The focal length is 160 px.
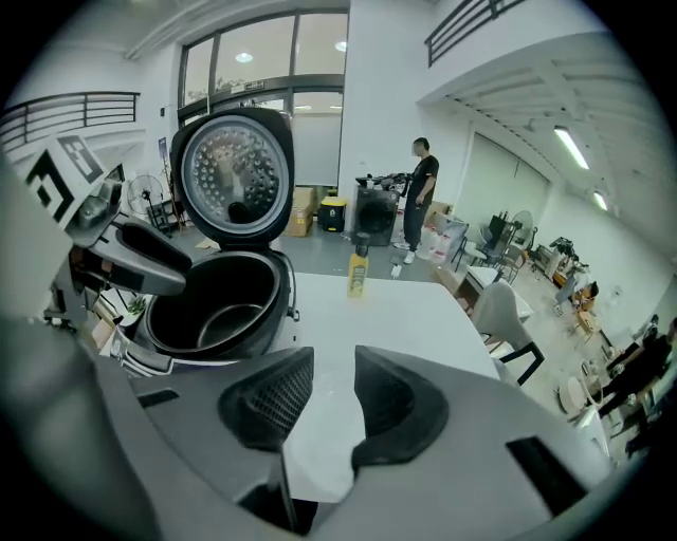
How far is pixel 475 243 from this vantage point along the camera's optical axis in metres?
2.553

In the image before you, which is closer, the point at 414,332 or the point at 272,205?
the point at 272,205

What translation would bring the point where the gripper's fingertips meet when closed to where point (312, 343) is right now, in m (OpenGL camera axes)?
(-0.048, -0.133, -0.257)

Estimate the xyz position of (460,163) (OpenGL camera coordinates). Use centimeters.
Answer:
(229.4, 191.0, -217.0)

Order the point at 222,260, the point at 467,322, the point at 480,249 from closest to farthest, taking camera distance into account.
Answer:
1. the point at 222,260
2. the point at 467,322
3. the point at 480,249

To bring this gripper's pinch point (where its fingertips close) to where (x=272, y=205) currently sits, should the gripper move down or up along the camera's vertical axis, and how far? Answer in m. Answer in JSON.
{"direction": "up", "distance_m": 0.176}

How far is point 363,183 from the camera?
2181 millimetres

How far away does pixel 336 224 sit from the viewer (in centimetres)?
272.2

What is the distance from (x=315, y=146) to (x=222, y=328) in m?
3.165

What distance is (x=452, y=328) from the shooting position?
0.404 metres

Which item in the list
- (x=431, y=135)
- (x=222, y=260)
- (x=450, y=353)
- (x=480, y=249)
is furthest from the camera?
(x=480, y=249)

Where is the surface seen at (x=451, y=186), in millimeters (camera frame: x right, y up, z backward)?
(2178, 1524, -2434)

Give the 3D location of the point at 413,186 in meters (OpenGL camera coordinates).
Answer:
(1.012, 1.055, -1.835)

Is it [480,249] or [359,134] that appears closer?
[359,134]

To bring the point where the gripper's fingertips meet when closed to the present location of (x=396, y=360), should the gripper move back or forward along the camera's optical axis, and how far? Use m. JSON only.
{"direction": "back", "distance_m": 0.034}

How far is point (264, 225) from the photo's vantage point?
1.030 feet

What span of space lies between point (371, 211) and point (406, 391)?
7.582ft

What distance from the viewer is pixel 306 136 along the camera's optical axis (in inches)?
92.93

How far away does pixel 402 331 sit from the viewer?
0.402m

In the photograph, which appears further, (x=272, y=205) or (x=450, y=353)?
(x=450, y=353)

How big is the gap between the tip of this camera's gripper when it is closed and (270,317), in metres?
0.128

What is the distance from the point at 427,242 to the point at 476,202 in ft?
5.847

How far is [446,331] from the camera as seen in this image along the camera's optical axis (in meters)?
0.397

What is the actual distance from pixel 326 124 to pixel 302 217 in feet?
5.764

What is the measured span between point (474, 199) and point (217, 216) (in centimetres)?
401.0

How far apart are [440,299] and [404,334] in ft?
0.756

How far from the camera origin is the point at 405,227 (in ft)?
6.890
